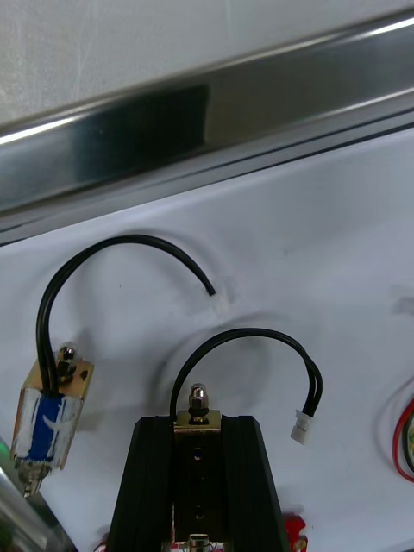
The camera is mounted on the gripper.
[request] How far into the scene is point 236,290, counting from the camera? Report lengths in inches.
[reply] It's about 3.9 inches away.
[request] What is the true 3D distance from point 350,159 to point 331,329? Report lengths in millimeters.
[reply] It comes to 53 millimeters.
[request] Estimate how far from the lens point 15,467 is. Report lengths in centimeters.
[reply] Around 10.0 centimeters.
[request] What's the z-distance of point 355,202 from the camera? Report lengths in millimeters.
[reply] Around 94 millimeters.
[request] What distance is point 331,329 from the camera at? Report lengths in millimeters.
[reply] 110 millimeters.
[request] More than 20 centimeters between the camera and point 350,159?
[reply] No.
